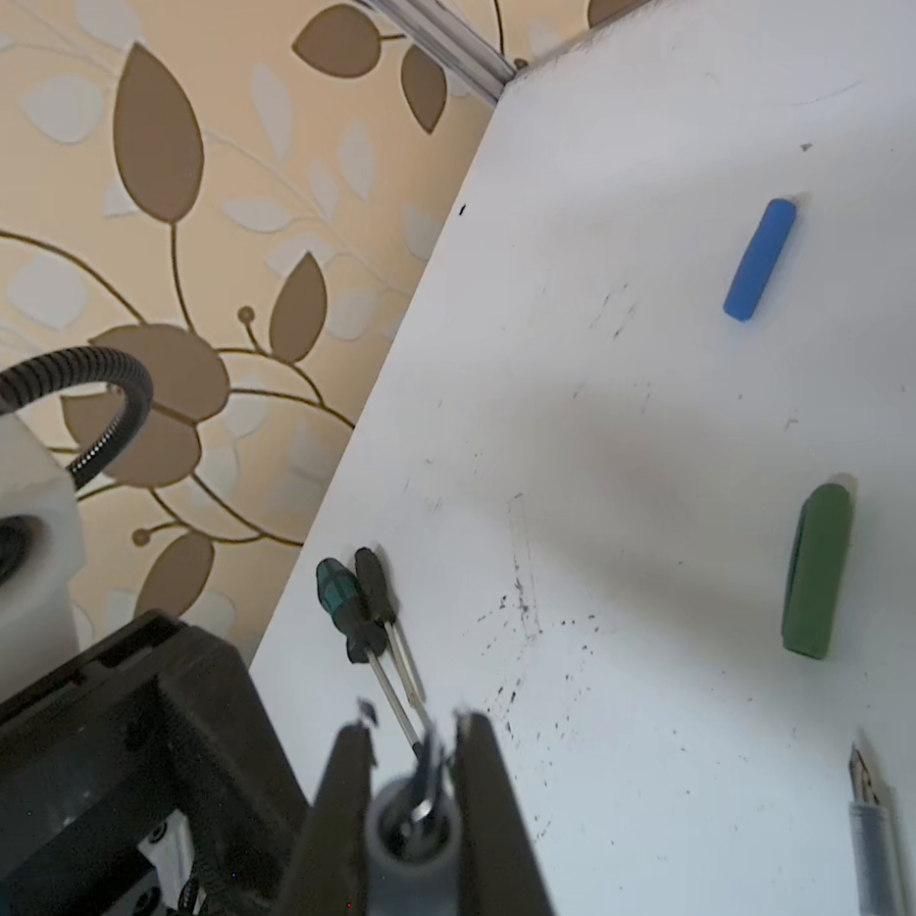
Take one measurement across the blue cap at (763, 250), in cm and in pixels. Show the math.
Real size ≈ 5.9 cm
Opposite edges: (732, 318), (787, 199)
Size in pixels = √((787 − 732)² + (318 − 199)²) = 131 px
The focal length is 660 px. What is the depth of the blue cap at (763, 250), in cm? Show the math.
Distance from the camera = focal length × real size / size in pixels = 660 × 5.9 / 131 = 29.7 cm
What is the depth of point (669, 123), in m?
0.437
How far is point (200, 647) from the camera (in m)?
0.172
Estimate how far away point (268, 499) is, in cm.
71.0
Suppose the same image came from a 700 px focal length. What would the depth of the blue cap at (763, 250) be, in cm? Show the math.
Distance from the camera = focal length × real size / size in pixels = 700 × 5.9 / 131 = 31.5 cm
